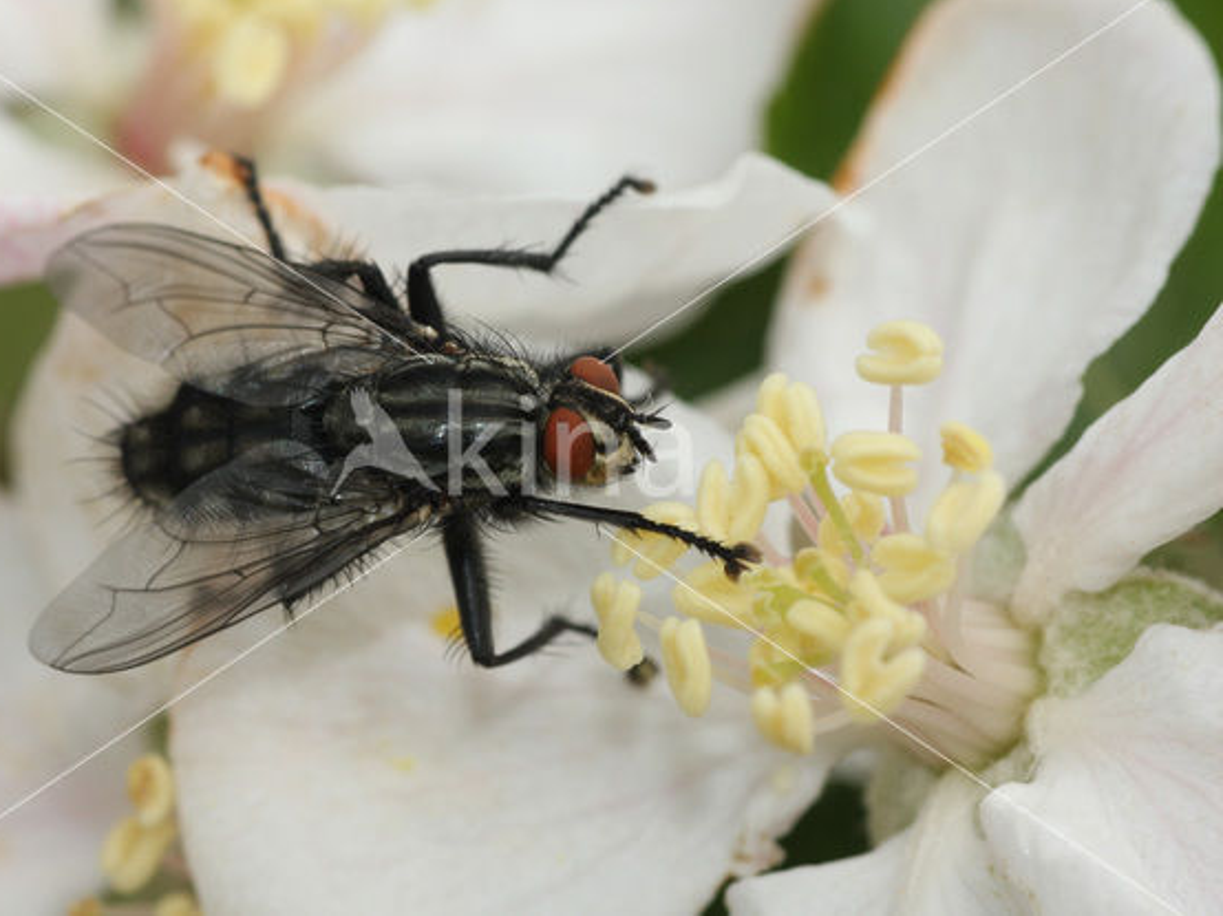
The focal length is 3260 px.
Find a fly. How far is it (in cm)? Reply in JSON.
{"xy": [323, 438], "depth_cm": 7.0}
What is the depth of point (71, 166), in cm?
8.0
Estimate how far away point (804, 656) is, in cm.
6.6
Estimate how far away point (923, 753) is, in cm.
6.6
